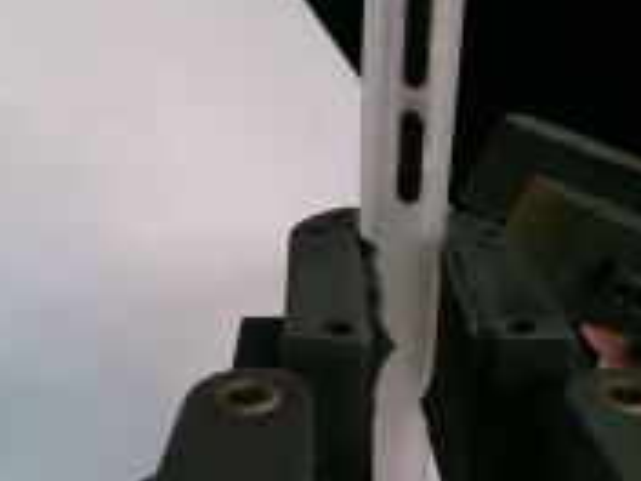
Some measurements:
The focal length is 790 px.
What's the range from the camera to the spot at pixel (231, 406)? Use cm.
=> Looks like 7.3 centimetres.
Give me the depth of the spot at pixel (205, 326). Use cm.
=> Roughly 29.7 centimetres.
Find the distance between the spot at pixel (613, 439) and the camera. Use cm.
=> It's roughly 6.6 centimetres from the lens.
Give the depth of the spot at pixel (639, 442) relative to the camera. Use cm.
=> That's 6.6 centimetres.
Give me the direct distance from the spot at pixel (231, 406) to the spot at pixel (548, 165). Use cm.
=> Best guess: 13.1 centimetres.
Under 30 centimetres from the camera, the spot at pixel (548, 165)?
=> yep
